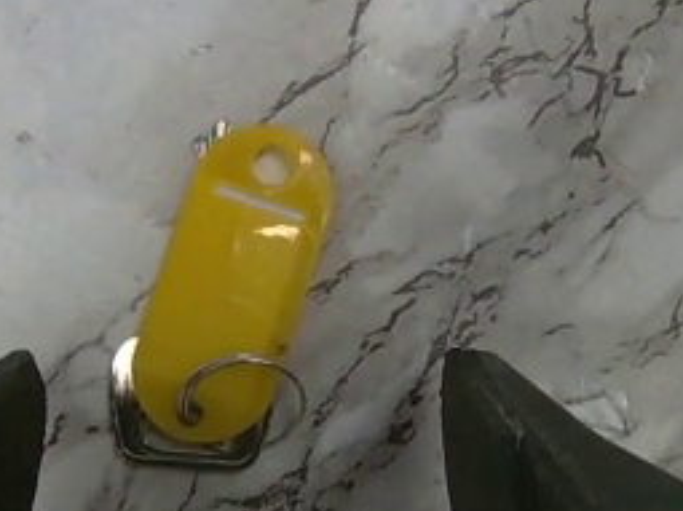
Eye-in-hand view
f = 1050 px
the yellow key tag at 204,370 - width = 2.2 centimeters
